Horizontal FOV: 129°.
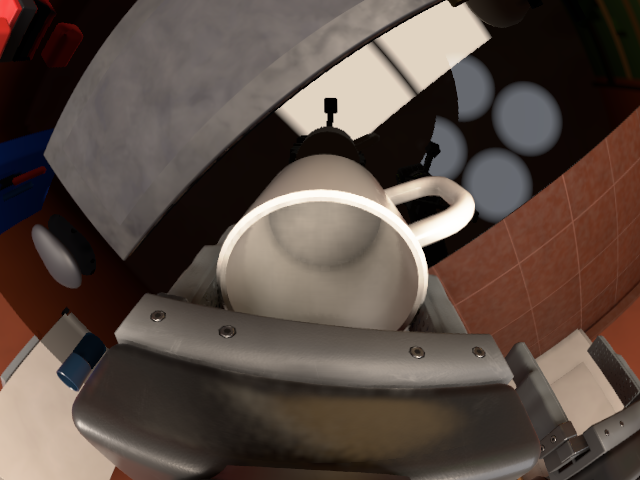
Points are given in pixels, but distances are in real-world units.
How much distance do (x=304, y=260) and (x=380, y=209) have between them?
116 millimetres

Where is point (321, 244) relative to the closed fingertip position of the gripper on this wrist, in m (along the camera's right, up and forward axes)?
(0.000, 0.003, 0.034)

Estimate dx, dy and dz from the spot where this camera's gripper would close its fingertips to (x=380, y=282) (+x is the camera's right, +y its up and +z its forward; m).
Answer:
(0.033, -0.018, -0.006)

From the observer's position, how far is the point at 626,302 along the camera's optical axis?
121.3cm

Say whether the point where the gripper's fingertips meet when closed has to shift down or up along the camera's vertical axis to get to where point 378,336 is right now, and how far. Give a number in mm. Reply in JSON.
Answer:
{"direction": "down", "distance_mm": 20}

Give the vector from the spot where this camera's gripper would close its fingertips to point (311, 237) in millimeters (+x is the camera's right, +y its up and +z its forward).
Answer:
(-7, 8, 32)

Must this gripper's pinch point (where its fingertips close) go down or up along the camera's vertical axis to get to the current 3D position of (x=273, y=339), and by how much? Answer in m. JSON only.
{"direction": "down", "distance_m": 0.019}

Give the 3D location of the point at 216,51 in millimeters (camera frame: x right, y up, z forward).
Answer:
(-93, 169, 204)

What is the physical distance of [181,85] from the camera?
0.22 metres

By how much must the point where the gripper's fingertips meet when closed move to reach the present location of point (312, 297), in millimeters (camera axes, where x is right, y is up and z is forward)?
(-6, -29, 10)

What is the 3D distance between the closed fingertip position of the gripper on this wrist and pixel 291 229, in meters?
0.04

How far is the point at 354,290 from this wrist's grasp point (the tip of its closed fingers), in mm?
33

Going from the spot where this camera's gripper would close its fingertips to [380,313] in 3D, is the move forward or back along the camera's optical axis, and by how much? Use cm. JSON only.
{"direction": "back", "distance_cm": 2.3}

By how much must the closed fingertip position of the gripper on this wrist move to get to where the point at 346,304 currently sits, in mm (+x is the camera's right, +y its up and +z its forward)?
(15, -32, 1)

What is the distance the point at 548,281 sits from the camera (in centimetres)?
123.2

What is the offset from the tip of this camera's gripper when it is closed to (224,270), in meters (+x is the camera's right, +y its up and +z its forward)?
(-0.039, -0.006, -0.054)

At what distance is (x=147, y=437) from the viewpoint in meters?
0.04

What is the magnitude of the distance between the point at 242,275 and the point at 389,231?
0.285 feet

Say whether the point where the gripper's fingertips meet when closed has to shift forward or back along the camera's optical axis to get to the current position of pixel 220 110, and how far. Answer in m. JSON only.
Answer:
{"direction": "forward", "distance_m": 0.065}

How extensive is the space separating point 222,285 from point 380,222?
0.381 ft
